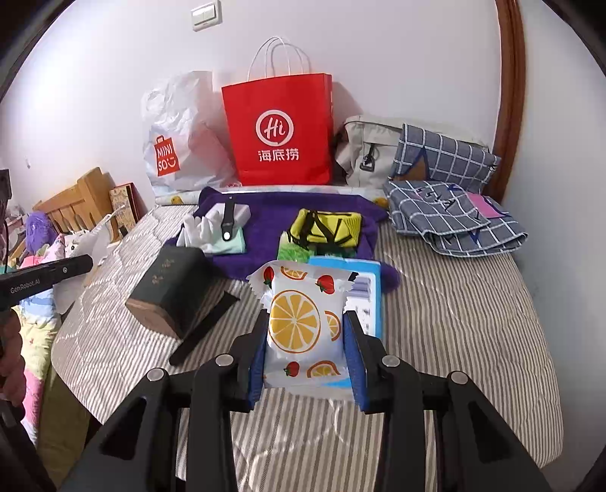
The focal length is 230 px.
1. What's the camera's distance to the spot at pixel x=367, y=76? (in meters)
0.424 m
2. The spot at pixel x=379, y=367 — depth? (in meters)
0.072 m
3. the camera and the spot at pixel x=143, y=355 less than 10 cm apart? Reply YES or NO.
NO
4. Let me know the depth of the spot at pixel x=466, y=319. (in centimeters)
26.6 cm
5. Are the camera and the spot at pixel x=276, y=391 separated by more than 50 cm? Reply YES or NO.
NO
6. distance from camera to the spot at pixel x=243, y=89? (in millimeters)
389 mm
